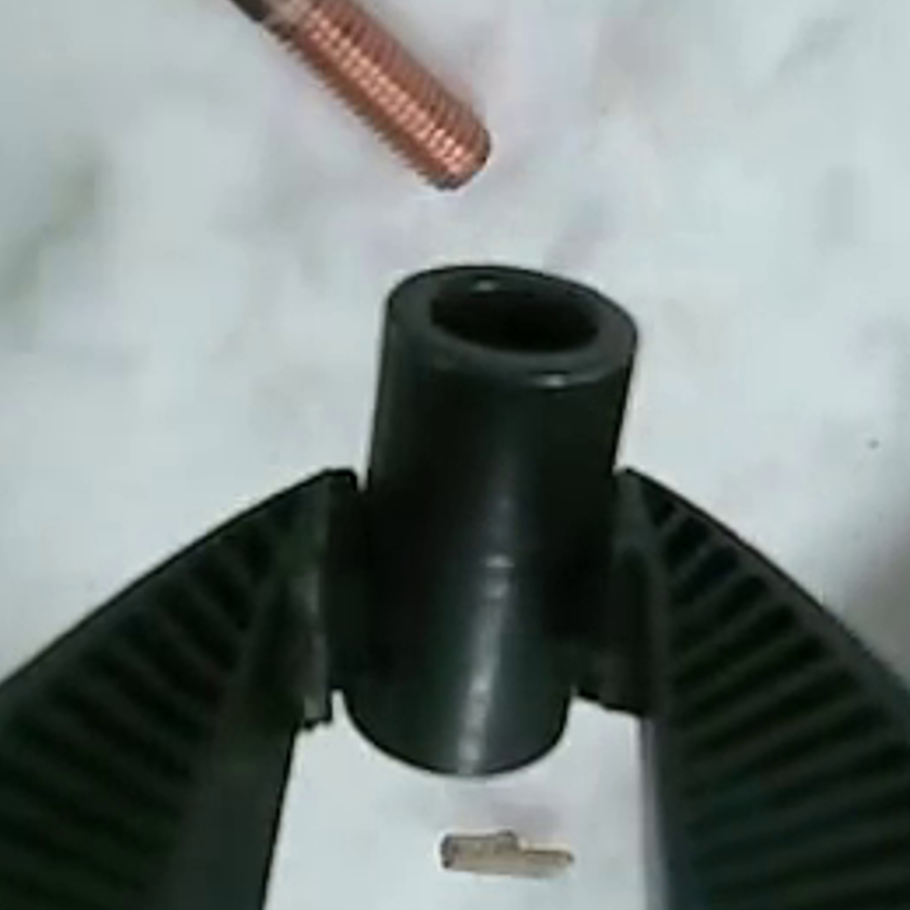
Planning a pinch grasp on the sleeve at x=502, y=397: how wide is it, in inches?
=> 0.8 in.
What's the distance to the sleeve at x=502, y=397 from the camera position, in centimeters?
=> 11.9 cm.
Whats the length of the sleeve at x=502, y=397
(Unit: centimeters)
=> 4.2 cm.
